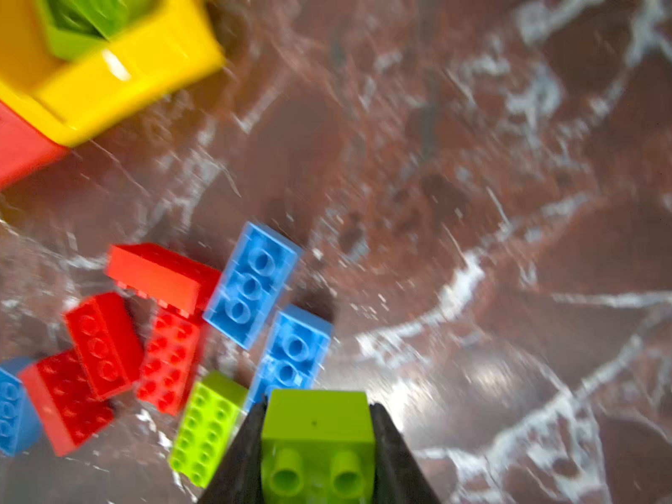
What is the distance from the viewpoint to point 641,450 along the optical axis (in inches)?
6.44

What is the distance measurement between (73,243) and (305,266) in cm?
18.8

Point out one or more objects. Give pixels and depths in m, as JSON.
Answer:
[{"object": "lime green brick", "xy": [316, 436], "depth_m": 0.074}, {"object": "bins", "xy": [130, 82], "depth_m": 0.151}]

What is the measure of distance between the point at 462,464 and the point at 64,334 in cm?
30.7

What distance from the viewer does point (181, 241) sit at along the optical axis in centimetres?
19.3

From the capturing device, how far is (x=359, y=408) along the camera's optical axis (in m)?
0.08

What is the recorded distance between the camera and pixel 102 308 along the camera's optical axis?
0.18 meters

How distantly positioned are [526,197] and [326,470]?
0.520 ft

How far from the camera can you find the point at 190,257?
0.19 meters

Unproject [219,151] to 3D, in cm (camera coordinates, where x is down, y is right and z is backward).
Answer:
(-6.2, -7.8, -18.4)

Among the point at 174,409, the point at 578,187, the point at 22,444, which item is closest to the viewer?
the point at 578,187

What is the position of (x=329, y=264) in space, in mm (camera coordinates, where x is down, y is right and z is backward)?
(7, -6, -180)

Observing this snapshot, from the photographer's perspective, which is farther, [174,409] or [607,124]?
[174,409]

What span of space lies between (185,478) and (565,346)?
0.27 m

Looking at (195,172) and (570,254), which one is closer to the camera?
(570,254)

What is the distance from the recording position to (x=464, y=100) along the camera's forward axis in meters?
0.16

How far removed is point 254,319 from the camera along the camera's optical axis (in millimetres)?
170

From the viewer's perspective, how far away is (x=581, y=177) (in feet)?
0.52
